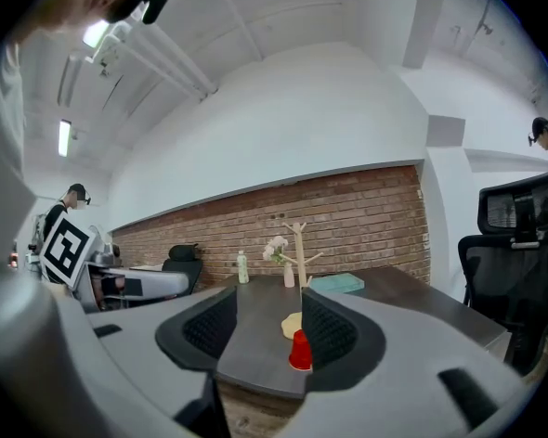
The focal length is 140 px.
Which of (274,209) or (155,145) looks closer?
(274,209)

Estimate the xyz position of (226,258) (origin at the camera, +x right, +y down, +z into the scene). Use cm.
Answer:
(-42.0, 35.0, 116.5)

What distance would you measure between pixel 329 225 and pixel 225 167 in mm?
931

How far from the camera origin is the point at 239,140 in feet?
3.50

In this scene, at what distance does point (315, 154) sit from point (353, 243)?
0.65 meters

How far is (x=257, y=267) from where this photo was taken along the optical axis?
1066 mm

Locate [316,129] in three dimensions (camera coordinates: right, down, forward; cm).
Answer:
(30.4, -63.1, 87.3)

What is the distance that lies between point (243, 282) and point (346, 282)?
635 mm

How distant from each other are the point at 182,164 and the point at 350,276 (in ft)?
5.83

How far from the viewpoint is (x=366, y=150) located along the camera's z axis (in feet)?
2.50

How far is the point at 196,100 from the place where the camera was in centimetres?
137.8

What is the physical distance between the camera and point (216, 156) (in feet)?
3.70

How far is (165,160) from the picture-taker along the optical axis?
142.0cm

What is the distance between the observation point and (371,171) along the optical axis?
2.843 ft

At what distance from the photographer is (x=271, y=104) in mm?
1003

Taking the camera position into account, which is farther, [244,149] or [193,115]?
[193,115]
